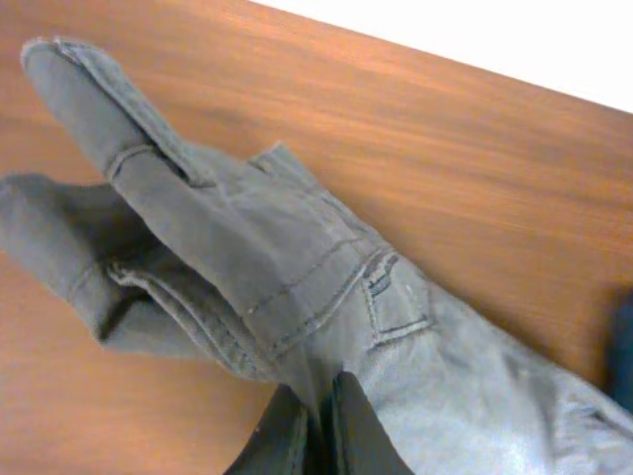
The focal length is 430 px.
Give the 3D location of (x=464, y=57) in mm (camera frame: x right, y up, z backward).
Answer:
(137, 166, -392)

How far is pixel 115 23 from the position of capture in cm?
34.3

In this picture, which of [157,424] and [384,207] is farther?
[384,207]

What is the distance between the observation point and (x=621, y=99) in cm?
41.0

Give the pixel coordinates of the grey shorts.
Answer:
(256, 264)

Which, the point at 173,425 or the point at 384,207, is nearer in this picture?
the point at 173,425

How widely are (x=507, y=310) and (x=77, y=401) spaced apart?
1.090ft

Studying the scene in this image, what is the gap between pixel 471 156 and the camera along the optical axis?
380mm

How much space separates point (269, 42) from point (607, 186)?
339mm

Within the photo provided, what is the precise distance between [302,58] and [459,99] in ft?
0.482

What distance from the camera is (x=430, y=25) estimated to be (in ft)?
1.200

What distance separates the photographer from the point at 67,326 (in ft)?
0.970

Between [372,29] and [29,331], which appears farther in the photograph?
[372,29]

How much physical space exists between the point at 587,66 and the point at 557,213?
0.133 metres

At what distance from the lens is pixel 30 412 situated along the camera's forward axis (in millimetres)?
281

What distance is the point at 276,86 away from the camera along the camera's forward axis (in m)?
0.358

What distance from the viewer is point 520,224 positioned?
1.232 ft

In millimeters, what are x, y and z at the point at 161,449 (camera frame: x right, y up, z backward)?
(-106, -145, -291)
